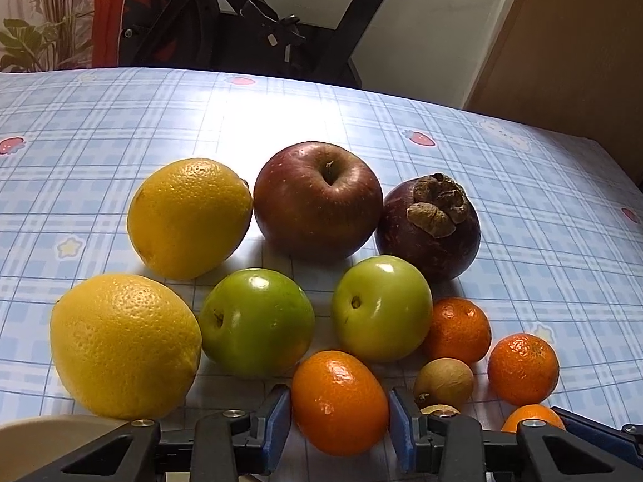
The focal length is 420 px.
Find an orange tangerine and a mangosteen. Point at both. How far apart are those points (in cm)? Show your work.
Orange tangerine: at (338, 397), depth ≈ 13.6 cm
Mangosteen: at (429, 228), depth ≈ 19.5 cm
Gap in the image plane ≈ 8.0 cm
Depth gap = 19.5 − 13.6 = 5.9 cm
Distance = √(gap in the image plane² + depth gap²) = √(8.0² + 5.9²) = 9.9 cm
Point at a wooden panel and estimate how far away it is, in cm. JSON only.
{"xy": [623, 19], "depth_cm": 36.9}
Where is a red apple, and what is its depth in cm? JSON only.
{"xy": [318, 198], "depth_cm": 18.7}
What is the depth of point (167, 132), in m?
0.276
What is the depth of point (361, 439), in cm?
13.5
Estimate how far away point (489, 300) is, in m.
0.242
